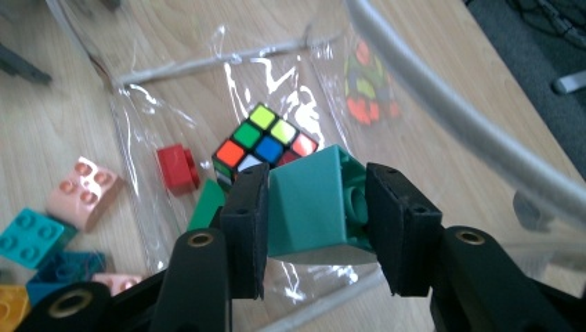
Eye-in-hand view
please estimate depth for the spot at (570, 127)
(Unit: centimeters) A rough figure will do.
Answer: 123 cm
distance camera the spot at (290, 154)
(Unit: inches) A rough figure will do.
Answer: 8 in
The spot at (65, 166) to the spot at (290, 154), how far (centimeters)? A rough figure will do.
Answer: 18 cm
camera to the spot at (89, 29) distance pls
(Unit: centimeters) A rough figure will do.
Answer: 28 cm
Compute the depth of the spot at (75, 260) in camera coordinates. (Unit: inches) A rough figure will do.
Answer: 8 in
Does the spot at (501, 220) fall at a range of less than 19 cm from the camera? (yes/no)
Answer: No
